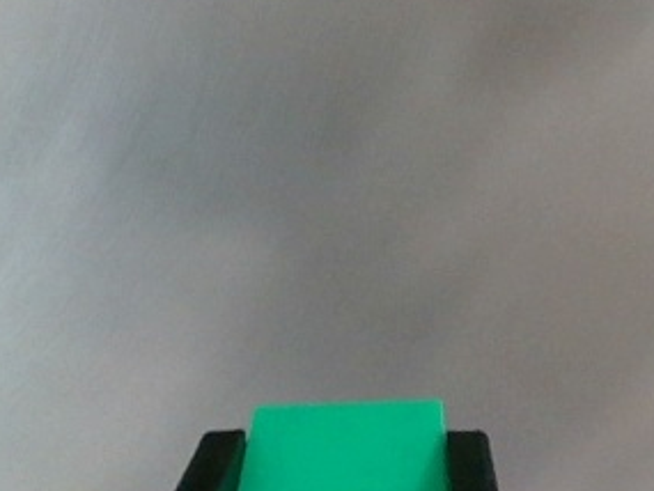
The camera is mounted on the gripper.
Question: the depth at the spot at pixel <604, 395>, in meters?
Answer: Looks like 0.306 m.

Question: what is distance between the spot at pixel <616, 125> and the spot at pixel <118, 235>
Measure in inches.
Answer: About 5.9 in.

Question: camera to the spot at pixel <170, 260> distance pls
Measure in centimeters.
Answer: The depth is 27.9 cm.

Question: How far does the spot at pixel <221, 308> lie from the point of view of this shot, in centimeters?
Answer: Its depth is about 28.9 cm.

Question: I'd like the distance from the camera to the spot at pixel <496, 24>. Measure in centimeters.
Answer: Estimated at 22.8 cm.

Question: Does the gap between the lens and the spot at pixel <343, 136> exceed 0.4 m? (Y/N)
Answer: N

